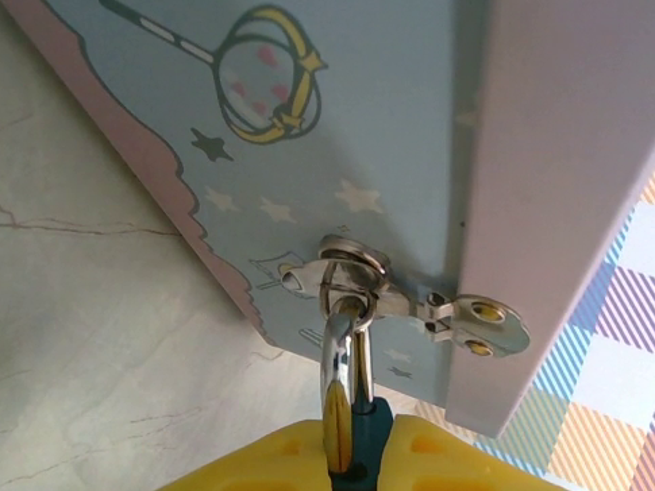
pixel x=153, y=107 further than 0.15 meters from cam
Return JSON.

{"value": false}

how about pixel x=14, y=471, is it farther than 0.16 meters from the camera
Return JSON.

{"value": false}

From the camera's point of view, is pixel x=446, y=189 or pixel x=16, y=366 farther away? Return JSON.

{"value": "pixel x=16, y=366"}

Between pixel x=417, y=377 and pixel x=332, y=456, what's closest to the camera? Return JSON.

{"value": "pixel x=332, y=456"}

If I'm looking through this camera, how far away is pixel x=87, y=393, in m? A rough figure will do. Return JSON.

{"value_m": 0.11}

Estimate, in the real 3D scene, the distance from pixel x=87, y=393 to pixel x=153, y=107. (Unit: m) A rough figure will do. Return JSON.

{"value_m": 0.07}

